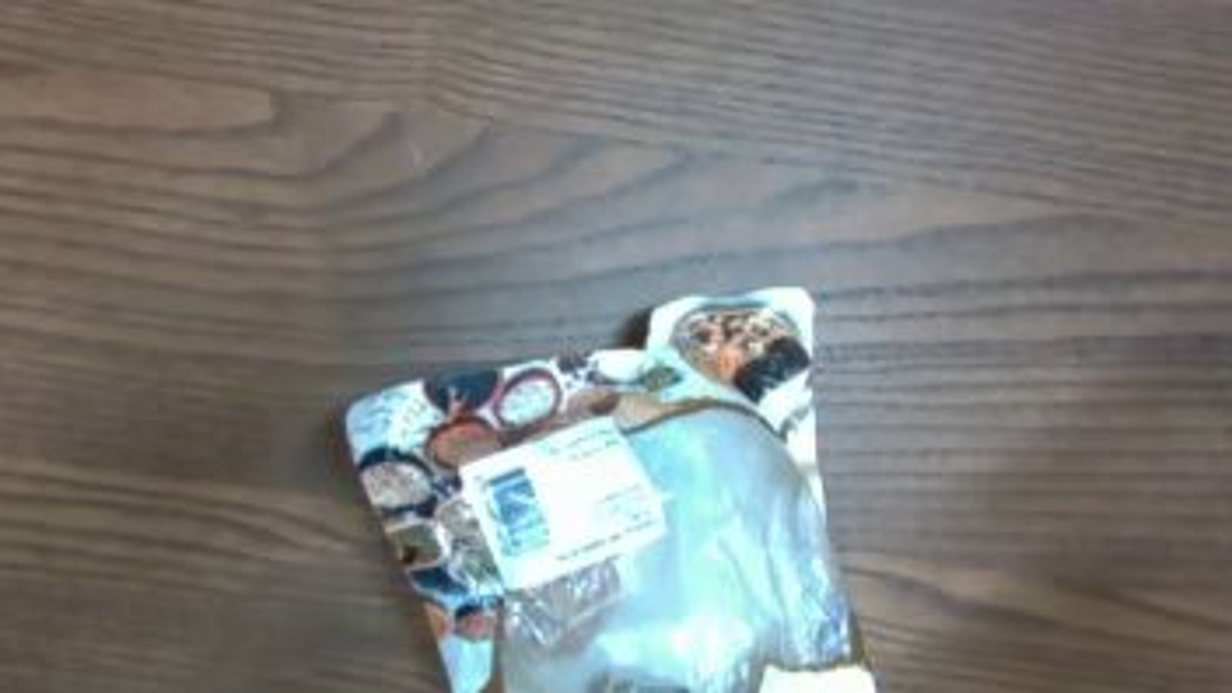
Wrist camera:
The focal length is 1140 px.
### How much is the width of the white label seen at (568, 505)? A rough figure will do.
About 5 cm

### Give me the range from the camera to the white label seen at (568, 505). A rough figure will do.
About 32 cm

